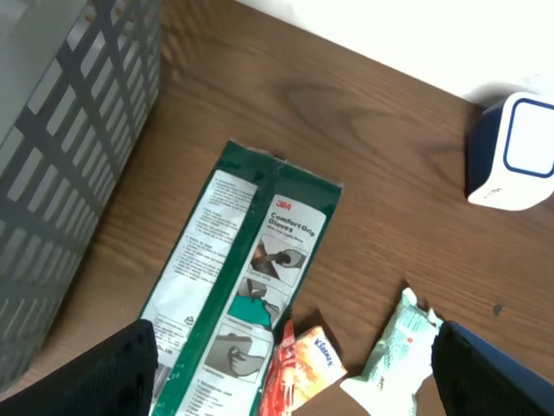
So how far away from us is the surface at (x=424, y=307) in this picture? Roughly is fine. 42 centimeters
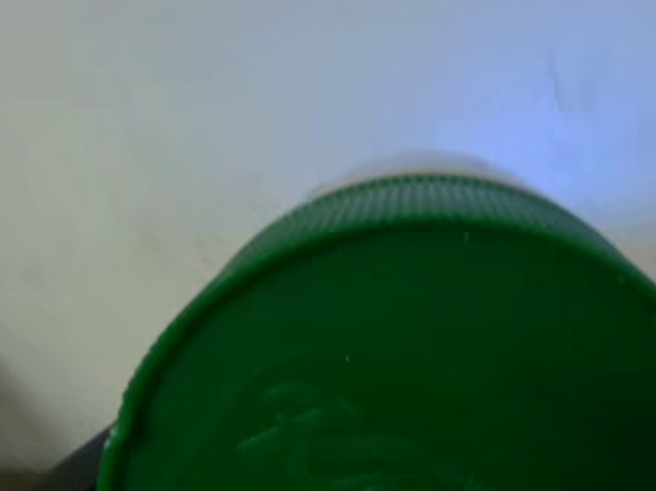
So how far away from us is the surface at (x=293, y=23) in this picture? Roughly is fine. 21 centimeters
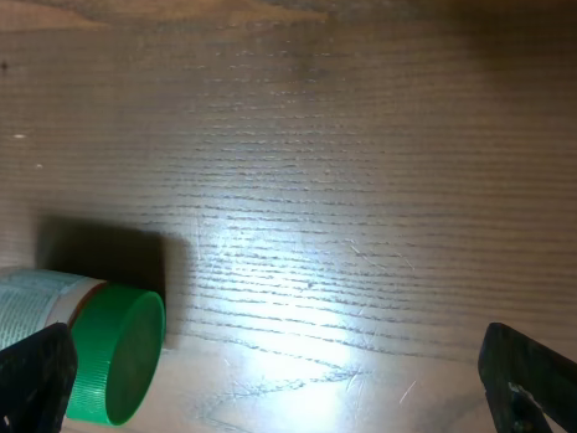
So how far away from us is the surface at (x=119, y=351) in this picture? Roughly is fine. 18 centimeters
